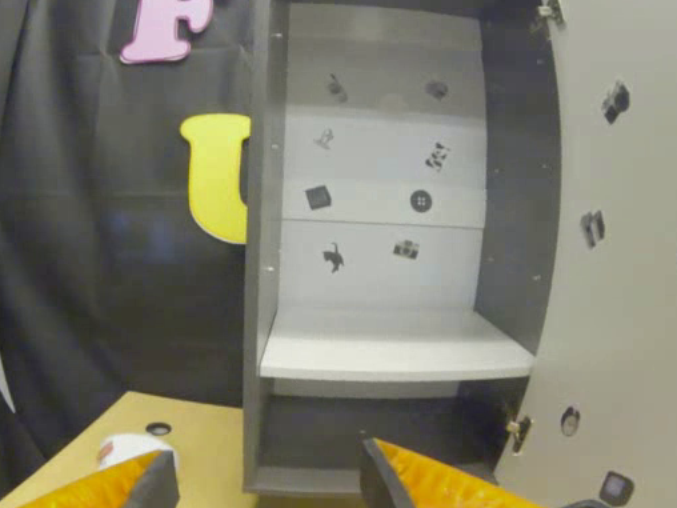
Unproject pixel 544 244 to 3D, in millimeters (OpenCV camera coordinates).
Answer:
(270, -11, 509)

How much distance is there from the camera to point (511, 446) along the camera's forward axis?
0.486 metres

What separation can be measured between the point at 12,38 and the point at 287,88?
2.687 ft

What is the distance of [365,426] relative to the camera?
67.0 centimetres

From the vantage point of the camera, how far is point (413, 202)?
72.9 cm

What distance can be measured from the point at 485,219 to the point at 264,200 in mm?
450

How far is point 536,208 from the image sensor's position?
536 mm

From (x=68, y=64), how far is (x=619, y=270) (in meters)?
1.165

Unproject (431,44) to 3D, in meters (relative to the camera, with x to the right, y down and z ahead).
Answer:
(0.187, -0.431, 0.687)

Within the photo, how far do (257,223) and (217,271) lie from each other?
507 mm

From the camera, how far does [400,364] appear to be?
1.637 ft

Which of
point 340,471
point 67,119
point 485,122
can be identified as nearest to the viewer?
point 340,471

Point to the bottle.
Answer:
(133, 450)

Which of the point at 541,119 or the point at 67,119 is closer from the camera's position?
the point at 541,119

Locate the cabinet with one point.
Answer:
[391, 206]

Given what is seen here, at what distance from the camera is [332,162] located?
2.327 feet

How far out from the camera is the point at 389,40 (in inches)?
26.83

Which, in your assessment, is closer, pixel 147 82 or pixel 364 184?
pixel 364 184

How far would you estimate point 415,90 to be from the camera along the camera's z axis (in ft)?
2.297
